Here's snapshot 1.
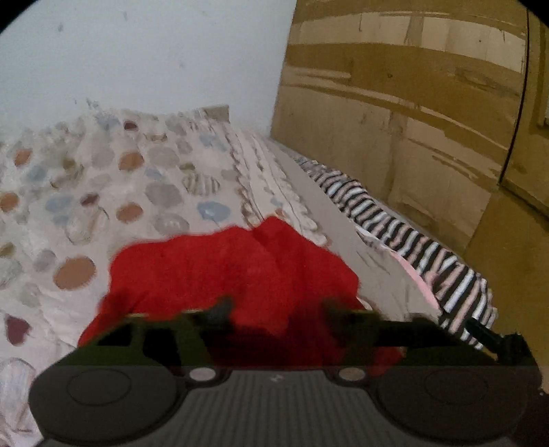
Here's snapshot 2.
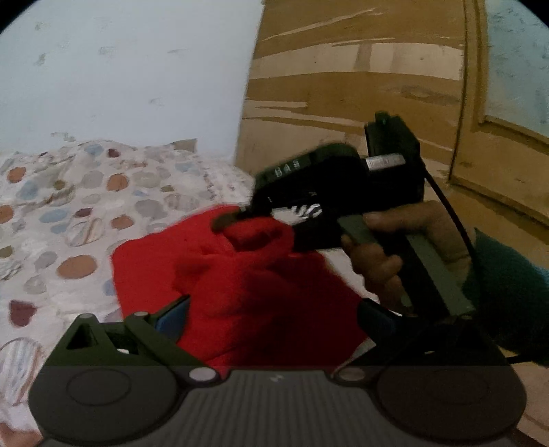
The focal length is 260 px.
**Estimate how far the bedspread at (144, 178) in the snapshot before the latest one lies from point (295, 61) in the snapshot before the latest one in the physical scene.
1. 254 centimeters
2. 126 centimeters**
2.

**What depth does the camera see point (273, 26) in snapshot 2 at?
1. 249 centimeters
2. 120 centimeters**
2.

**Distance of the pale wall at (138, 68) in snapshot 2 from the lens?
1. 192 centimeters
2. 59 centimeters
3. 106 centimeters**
3.

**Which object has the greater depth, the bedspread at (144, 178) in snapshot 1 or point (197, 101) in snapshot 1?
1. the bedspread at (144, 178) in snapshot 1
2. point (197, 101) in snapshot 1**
2.

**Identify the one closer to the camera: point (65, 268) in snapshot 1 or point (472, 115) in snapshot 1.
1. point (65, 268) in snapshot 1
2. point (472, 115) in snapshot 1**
1.

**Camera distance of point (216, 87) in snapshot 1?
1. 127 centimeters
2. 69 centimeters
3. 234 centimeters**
1.

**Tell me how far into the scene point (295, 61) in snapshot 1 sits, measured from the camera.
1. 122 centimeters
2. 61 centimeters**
1.

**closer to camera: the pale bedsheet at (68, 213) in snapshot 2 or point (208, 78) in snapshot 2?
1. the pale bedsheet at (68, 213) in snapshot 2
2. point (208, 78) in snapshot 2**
1.

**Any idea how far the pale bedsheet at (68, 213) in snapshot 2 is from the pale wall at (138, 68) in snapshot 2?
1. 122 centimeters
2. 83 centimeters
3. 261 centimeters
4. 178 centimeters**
1.

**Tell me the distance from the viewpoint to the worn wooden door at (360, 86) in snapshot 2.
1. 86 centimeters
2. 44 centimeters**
1.

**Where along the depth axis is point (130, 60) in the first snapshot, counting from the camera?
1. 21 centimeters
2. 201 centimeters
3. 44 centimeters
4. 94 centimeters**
4.

